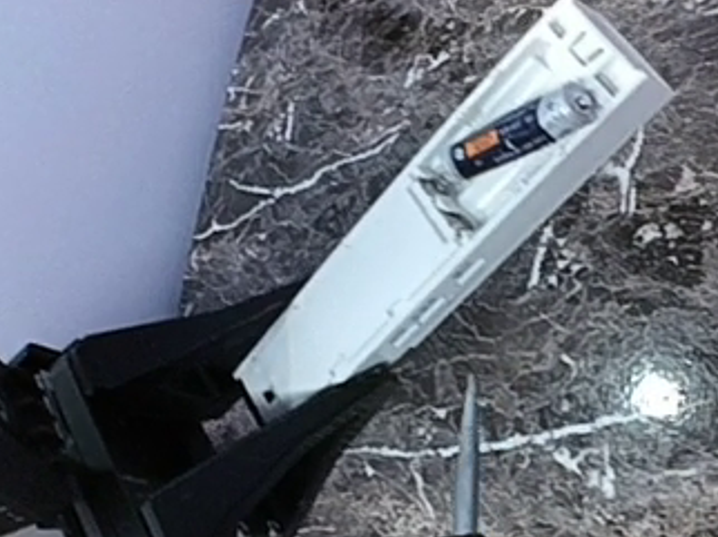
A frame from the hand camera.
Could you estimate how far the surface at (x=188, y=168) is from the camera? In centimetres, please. 80.9 centimetres
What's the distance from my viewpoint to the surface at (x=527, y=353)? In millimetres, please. 429 millimetres
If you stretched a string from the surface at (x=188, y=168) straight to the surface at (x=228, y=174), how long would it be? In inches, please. 3.6 inches
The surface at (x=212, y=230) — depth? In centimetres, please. 73.2 centimetres
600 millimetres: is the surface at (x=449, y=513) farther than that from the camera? No
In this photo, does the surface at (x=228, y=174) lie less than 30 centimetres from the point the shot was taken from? No
